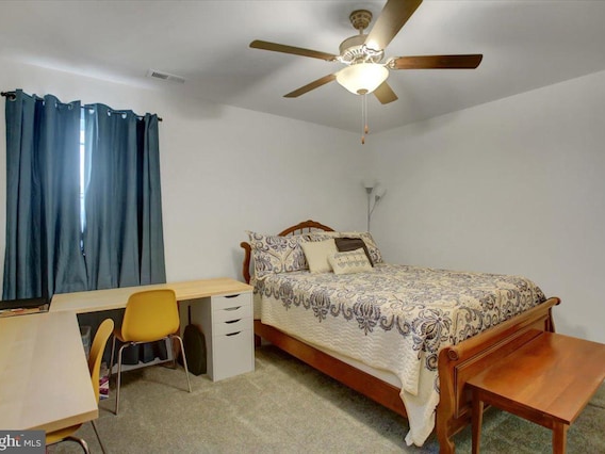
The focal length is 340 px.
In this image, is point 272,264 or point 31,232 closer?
point 31,232

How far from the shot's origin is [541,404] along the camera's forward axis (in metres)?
1.52

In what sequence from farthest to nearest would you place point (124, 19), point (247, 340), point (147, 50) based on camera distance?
point (247, 340)
point (147, 50)
point (124, 19)

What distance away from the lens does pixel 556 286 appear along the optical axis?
2.98 m

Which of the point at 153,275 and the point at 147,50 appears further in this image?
the point at 153,275

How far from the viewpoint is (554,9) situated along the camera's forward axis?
6.20 ft

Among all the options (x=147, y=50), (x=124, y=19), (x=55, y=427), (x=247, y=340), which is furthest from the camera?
(x=247, y=340)

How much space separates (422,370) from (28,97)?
3265 millimetres

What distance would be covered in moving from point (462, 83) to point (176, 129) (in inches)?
104

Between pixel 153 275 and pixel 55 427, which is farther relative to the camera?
pixel 153 275

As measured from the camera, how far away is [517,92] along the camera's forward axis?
10.2ft

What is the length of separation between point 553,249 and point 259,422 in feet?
9.41

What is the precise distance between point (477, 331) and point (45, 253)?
3080mm

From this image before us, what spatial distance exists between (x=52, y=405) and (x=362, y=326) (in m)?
1.59

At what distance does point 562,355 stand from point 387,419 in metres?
1.16

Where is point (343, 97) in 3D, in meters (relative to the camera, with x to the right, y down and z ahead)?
(0.41, -1.28, 3.33)

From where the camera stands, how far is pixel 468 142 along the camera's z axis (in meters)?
3.60

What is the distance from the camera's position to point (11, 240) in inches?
98.5

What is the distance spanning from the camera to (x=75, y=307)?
2.25 meters

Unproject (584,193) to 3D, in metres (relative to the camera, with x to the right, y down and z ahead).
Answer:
(2.40, -0.29, 2.80)

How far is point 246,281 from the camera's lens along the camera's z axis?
11.5ft

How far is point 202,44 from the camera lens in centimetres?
232

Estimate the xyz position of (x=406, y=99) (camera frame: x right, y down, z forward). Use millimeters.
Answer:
(1038, -1267, 3335)
